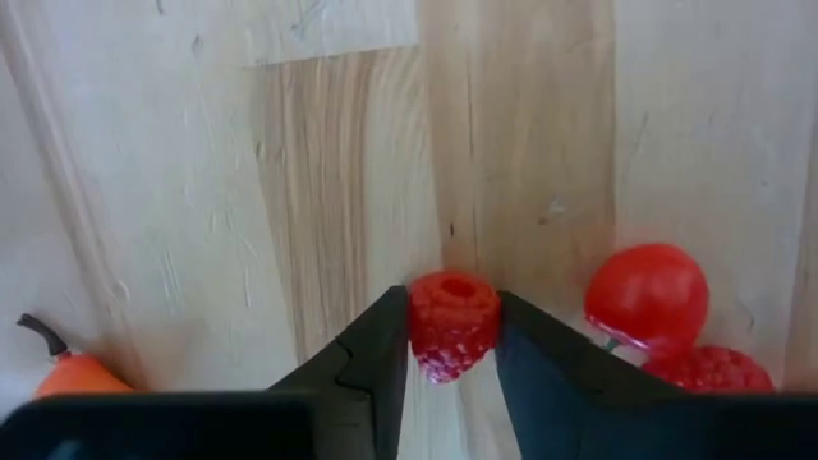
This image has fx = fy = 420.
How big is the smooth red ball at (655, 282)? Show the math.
True span ≈ 2.5 cm
Opposite edges: (628, 343), (673, 246)
Span in pixels = √((673 - 628)² + (343 - 246)²) = 107 px
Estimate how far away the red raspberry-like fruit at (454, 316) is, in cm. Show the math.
True span ≈ 2.6 cm
Opposite edges: (454, 270), (454, 380)
Span in pixels = 380 - 270 = 110 px
Distance from the camera = focal length × true span / span in pixels = 420 × 2.6 / 110 = 9.9 cm
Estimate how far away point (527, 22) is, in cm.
9.0
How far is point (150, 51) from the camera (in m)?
0.096
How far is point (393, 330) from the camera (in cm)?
8.0
